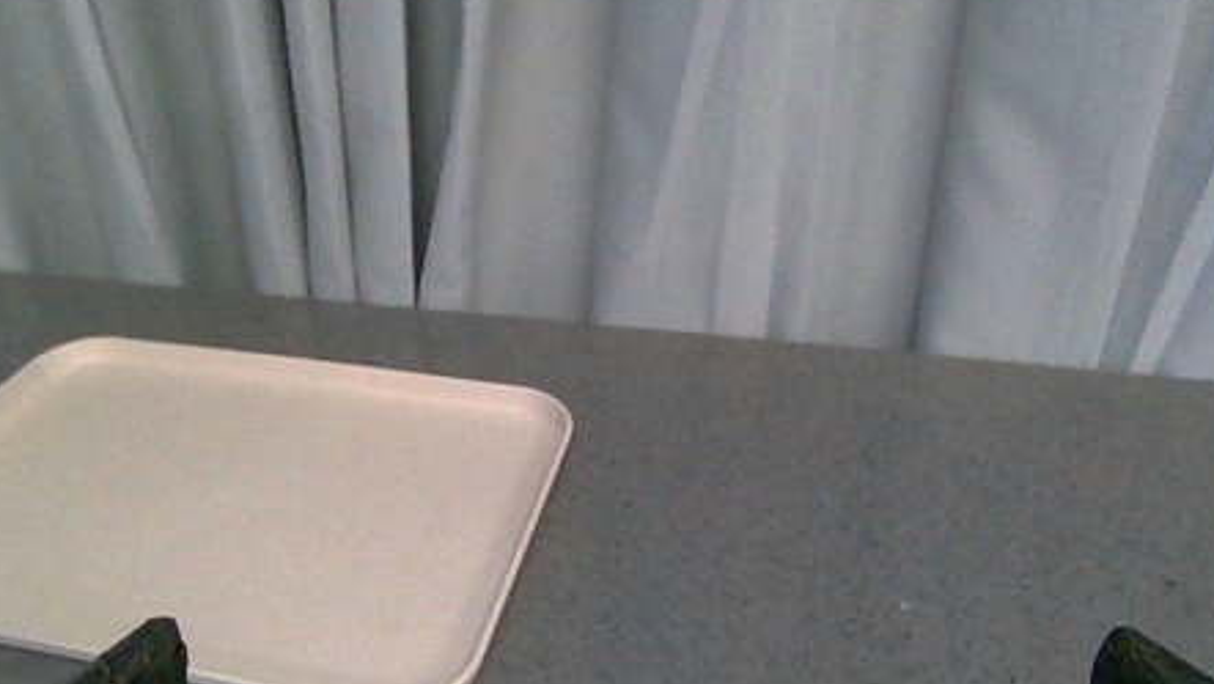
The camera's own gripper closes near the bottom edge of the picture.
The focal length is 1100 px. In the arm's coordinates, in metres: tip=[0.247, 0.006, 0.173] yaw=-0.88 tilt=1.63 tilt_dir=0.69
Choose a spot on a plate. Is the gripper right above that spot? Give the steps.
Plate: at (218, 509)
Spot straight below the gripper: below the image
Error right in the image ≈ -0.171 m
Error up in the image ≈ 0.360 m
Image right, in the arm's axes = (cos(yaw), sin(yaw)) = (cos(-0.88), sin(-0.88)) = (0.637, -0.771)
Image up, in the arm's axes = (-sin(yaw), cos(yaw)) = (0.771, 0.637)
Move = error right × image right + error up × image up = -0.171 × (0.637, -0.771) + 0.360 × (0.771, 0.637) = (0.169, 0.361) m
Goal = tip + move = (0.247, 0.006) + (0.169, 0.361) = (0.416, 0.367) m
Distance to move = √(0.169² + 0.361²) = 0.399 m
Lined up (within 0.02 m)? 0.399 ≥ 0.02, so no
